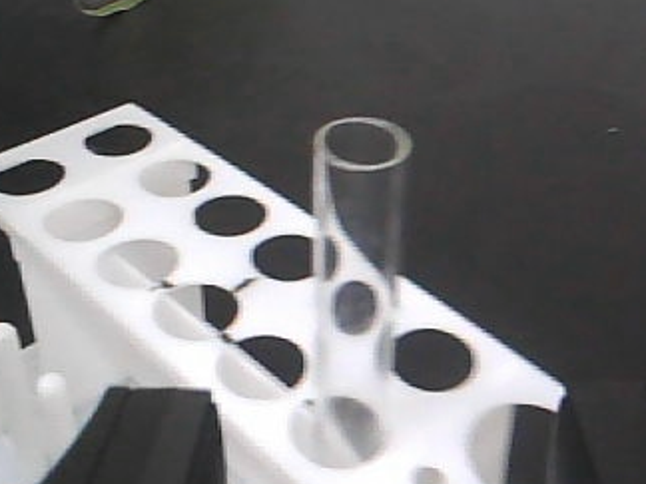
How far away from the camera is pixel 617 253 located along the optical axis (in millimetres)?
463

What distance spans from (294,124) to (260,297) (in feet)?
0.904

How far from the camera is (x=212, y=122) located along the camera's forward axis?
1.818 ft

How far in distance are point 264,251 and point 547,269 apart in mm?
180

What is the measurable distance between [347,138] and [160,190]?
0.166 m

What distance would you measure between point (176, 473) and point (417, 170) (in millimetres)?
422

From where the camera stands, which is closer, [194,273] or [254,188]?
[194,273]

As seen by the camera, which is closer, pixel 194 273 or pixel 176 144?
pixel 194 273

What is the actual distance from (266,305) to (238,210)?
0.054 meters

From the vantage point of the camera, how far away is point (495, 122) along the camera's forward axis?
559mm

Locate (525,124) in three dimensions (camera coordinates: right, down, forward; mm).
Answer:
(117, -68, 559)

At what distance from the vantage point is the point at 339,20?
0.667 metres

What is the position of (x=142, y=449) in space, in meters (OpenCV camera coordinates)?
(-0.018, 0.021, 0.102)

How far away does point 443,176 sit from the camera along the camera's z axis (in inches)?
20.28

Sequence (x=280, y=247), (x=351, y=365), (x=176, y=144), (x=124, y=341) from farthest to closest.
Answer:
1. (x=176, y=144)
2. (x=280, y=247)
3. (x=124, y=341)
4. (x=351, y=365)

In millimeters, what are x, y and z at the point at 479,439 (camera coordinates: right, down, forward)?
(41, 52, 260)

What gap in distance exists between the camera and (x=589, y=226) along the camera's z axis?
1.575 ft

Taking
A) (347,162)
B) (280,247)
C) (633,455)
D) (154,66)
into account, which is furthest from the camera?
(154,66)

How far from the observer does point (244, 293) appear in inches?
11.54

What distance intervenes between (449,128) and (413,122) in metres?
0.021

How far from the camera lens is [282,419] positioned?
256 millimetres

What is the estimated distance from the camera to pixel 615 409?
0.106m
